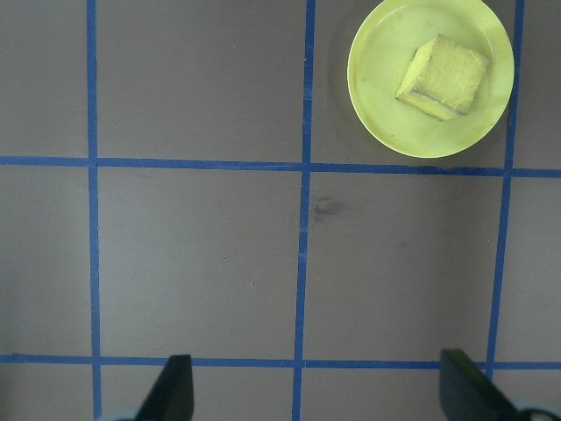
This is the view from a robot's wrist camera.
will need to grip the block at (444, 72), how wide is it
(in centimetres) Leave out the unit.
Answer:
7.7
How far would I have to move to get from the block at (444, 72) to the yellow plate at (400, 25) in a straight line? (in centimetres) Leave out the unit.
Answer:
9.1
Compute the depth of the yellow plate at (400, 25) in camera coordinates. (in centimetres) Leave out the unit.
Answer:
45.0
Compute the depth of the block at (444, 72) in camera coordinates. (in centimetres) Leave out the unit.
Answer:
39.9
